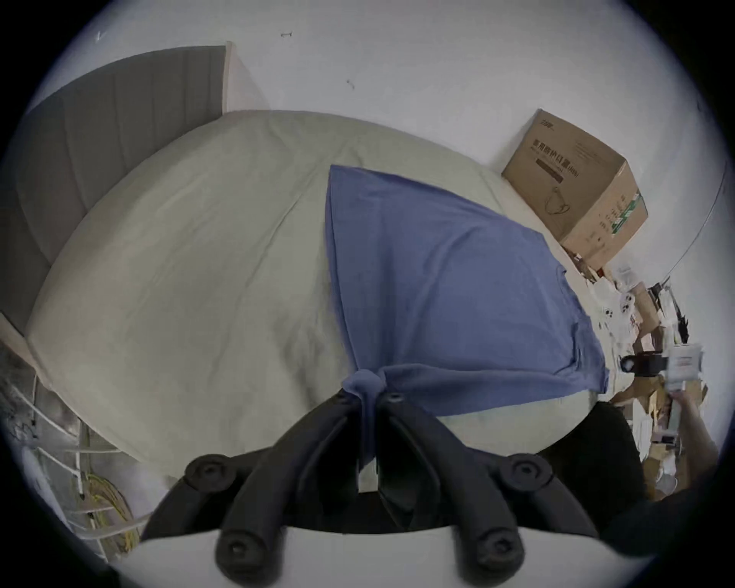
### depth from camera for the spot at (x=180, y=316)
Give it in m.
0.166

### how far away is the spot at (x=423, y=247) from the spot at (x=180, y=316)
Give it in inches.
12.6

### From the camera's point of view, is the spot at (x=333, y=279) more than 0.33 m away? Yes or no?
no

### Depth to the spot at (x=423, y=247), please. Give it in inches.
12.3

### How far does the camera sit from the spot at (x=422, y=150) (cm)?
67.7

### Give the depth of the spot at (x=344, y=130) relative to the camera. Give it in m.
0.601

